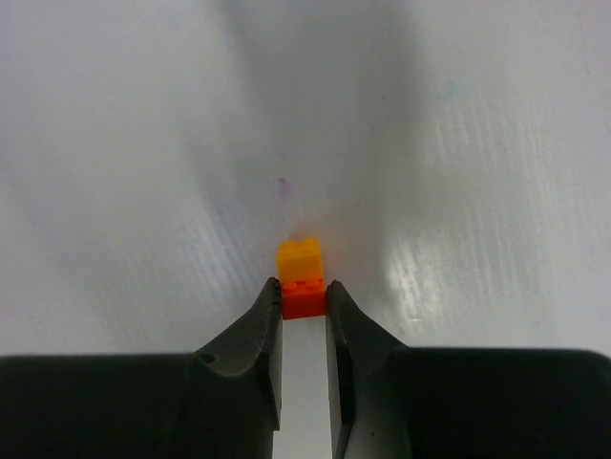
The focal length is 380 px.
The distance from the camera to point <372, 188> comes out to fifteen centimetres.
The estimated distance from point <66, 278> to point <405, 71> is seventeen centimetres.
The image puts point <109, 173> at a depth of sixteen centimetres.
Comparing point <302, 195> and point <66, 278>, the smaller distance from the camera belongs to point <302, 195>.
